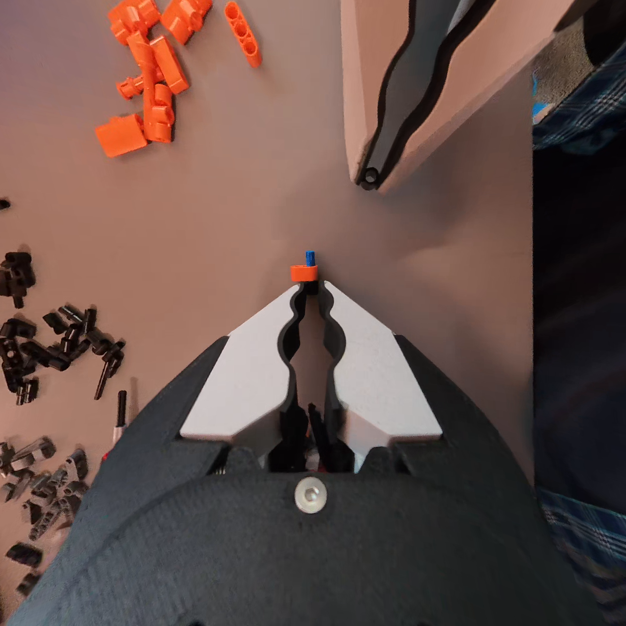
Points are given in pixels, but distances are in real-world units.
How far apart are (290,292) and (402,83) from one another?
117 mm

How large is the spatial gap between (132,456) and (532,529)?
8.2 centimetres

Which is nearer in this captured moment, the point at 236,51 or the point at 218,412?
the point at 218,412

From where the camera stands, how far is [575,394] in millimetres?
128

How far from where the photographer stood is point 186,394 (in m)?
0.073

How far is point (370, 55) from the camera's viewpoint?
3.24 inches

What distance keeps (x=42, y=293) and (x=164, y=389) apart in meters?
0.166

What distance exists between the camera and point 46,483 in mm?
198

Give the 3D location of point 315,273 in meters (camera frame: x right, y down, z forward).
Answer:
(0.001, -0.021, 0.141)

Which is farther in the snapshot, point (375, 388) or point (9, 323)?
point (9, 323)

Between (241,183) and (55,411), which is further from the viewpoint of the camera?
(55,411)

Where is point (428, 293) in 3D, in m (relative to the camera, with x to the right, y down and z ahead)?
(0.066, -0.011, 0.150)

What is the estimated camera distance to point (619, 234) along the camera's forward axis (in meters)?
0.118

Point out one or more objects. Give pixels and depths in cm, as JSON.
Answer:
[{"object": "connector", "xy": [370, 176], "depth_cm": 11.9}, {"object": "short orange beam", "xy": [304, 273], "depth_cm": 14.0}]

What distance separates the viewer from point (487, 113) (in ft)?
0.424

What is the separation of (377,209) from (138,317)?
16.0 cm

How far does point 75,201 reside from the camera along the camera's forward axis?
155 mm

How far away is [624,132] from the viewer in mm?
139
